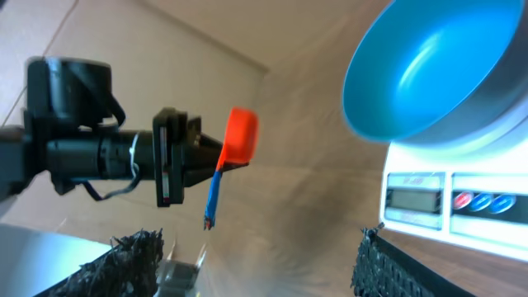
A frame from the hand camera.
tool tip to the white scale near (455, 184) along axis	13.4 cm
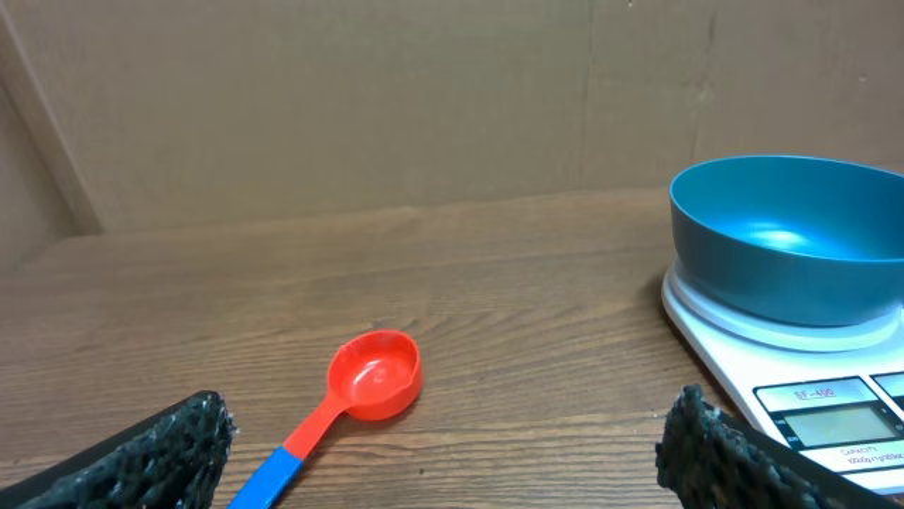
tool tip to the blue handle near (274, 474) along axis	10.5 cm
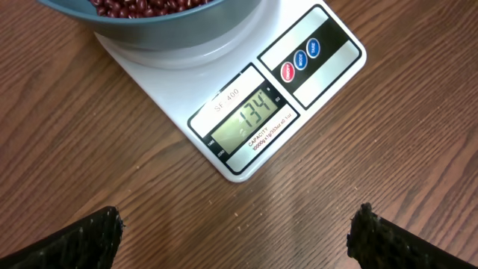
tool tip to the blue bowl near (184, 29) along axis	6.0 cm
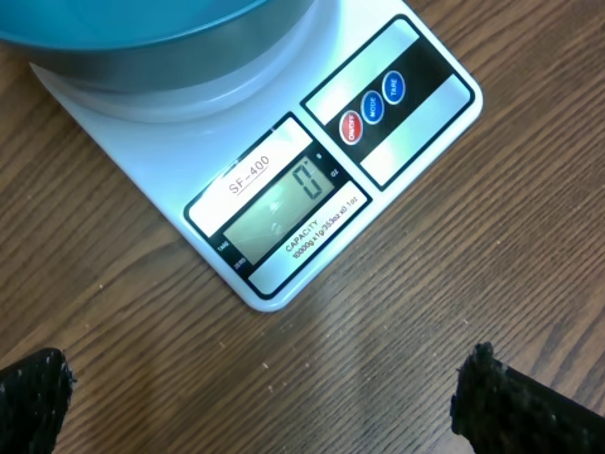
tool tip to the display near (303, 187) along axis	10.3 cm
